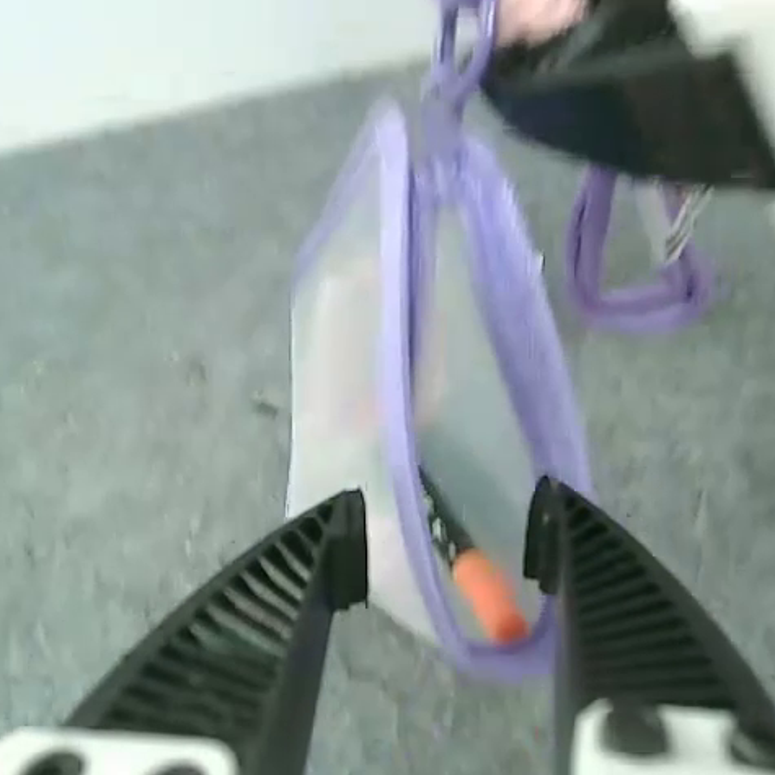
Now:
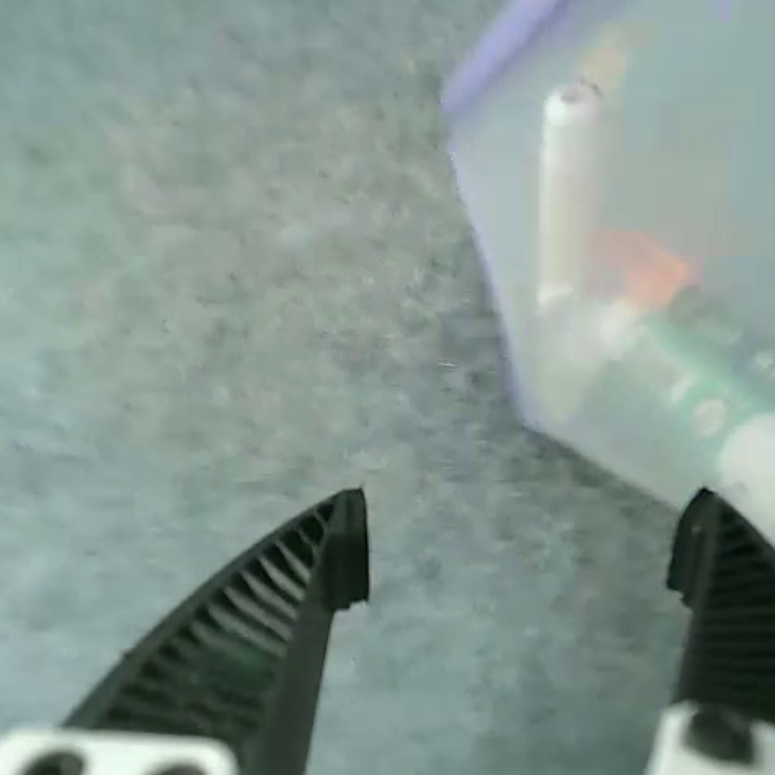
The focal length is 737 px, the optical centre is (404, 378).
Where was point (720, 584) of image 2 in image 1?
on the gripper
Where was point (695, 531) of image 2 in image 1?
on the gripper
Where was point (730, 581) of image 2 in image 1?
on the gripper
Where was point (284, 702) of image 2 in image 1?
on the gripper
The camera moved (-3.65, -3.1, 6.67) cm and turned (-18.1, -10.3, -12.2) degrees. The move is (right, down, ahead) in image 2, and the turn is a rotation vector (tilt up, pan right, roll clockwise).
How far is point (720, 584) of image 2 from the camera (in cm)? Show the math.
In image 1: it moves with the camera, so can't triangulate
Depth by eye ~ 9.9 cm
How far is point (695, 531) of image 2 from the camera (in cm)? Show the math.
In image 1: it moves with the camera, so can't triangulate
Depth by eye ~ 11.4 cm
